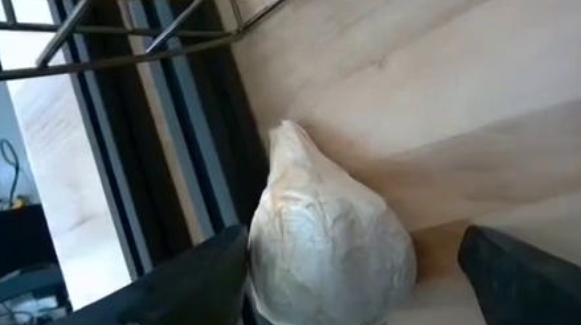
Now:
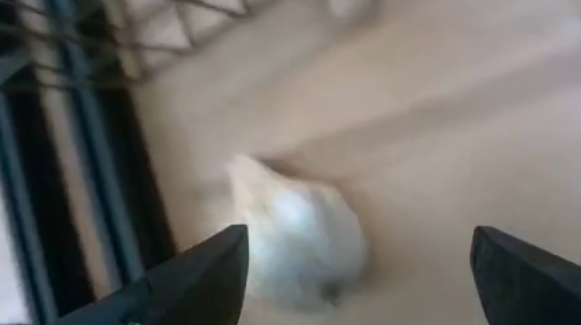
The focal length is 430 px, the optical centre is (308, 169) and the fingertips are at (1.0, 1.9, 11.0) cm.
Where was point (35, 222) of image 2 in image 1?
[130, 196]
